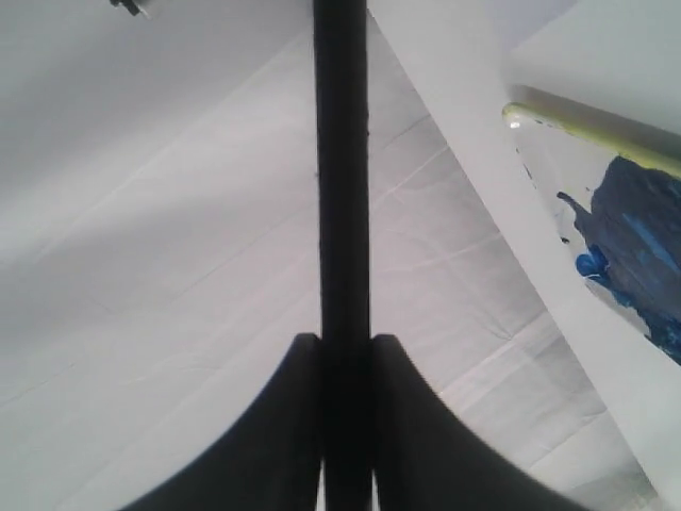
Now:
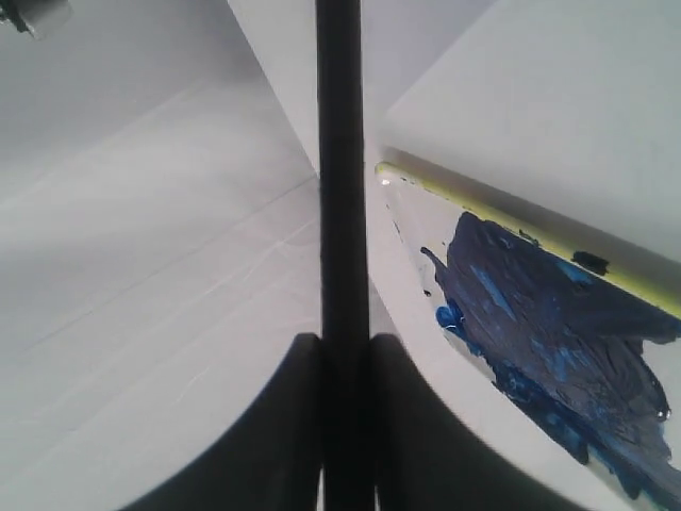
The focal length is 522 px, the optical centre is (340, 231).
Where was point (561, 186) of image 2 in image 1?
out of view
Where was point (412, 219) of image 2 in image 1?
[547, 163]
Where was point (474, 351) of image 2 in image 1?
[621, 302]
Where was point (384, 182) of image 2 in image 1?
[513, 125]
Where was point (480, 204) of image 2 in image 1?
[640, 149]
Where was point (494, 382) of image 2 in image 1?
[647, 336]
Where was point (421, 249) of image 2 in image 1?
[558, 194]
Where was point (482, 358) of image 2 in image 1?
[632, 309]
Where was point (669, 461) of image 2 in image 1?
out of view
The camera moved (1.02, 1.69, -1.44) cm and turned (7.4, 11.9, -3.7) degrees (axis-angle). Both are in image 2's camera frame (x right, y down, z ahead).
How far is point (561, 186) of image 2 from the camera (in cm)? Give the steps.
Same point in image 1: out of view, so can't triangulate
Estimated depth: about 21.4 cm
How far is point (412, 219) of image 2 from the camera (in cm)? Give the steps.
Same point in image 1: (547, 163)
Lens distortion: small
With the camera's turn undone = (547, 163) rotated by (-7.4, -11.9, 3.7) degrees = (430, 242)
Parallax in y = 242 - 219 = 23 px
Pixels from centre = 242 - 231 = 11 px
Depth = (focal length * move down - pixels from centre * move ahead) / parallax = (522 * 1.69 - 11 * (-1.44)) / 23 = (882.18 - (-15.84)) / 23 = 898.02 / 23 = 39.0 cm
